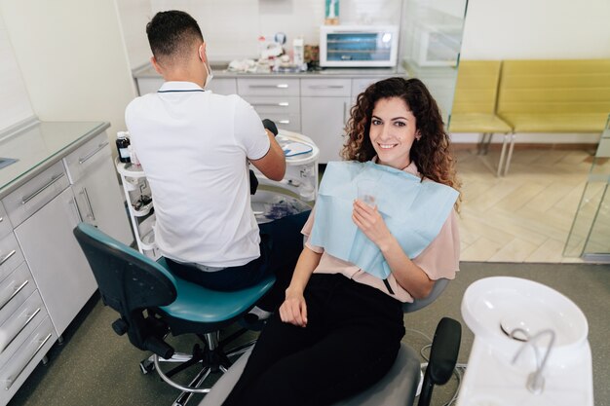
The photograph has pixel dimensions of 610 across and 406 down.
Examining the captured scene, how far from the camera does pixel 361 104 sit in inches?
59.1

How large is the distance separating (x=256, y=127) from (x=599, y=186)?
2.18 m

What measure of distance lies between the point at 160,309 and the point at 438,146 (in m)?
1.07

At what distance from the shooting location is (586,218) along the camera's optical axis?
2.56 meters

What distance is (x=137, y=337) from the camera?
4.39ft

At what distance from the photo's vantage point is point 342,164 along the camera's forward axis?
1535 millimetres

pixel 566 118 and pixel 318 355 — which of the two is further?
pixel 566 118

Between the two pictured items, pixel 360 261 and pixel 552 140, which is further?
pixel 552 140

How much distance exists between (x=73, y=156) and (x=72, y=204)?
9.3 inches

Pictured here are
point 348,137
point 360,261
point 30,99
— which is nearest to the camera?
point 360,261

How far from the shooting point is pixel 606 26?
3584 millimetres

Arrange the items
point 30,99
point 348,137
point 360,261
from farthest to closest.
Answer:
point 30,99
point 348,137
point 360,261

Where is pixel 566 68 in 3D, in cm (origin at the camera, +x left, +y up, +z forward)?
(-223, 114, 361)

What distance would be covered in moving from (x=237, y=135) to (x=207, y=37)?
9.64 feet

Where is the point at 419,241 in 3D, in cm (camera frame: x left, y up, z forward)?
(-35, -12, 131)

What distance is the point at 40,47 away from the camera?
2.32 m

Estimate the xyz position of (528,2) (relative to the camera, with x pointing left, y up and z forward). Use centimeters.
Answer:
(-187, 168, 356)

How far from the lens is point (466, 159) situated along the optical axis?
3986mm

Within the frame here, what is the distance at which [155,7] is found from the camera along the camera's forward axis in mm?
3725

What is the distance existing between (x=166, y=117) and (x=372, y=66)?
254 cm

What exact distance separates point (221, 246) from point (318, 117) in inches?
91.0

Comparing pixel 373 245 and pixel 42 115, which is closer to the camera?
pixel 373 245

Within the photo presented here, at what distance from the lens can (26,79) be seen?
224 centimetres
